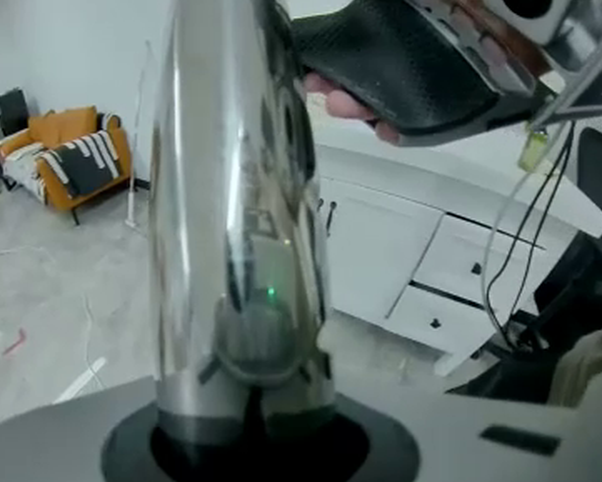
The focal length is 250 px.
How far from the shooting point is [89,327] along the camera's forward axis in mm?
836

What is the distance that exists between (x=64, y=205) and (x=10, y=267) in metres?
0.56

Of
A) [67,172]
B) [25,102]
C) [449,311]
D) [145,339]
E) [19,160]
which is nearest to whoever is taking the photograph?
[449,311]

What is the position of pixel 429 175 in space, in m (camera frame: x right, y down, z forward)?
(0.283, -0.138, 0.533)

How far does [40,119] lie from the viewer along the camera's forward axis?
148.0 cm

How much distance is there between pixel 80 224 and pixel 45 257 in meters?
0.37

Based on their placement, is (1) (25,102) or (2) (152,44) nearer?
(2) (152,44)

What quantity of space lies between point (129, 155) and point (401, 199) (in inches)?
73.63

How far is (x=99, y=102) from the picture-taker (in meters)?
1.40

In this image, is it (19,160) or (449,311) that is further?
(19,160)

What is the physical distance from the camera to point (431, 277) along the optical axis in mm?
676

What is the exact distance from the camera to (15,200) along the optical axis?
1.47 m

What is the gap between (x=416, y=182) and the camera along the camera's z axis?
1.821 feet

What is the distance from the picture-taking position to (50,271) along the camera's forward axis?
1.00m

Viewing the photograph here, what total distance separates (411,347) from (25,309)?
73.26 inches

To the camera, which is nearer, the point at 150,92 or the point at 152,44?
the point at 152,44

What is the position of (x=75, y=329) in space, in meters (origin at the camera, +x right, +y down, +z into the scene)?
(-0.984, 0.414, 0.810)

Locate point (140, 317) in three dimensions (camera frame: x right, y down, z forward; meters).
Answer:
(-0.691, 0.349, 0.936)

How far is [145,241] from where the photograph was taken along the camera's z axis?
51.71 inches

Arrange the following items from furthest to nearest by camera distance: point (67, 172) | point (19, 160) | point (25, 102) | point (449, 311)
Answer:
1. point (25, 102)
2. point (19, 160)
3. point (67, 172)
4. point (449, 311)

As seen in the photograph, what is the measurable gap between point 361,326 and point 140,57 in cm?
185.5

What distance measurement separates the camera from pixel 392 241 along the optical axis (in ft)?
2.18

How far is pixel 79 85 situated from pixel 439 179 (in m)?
2.51
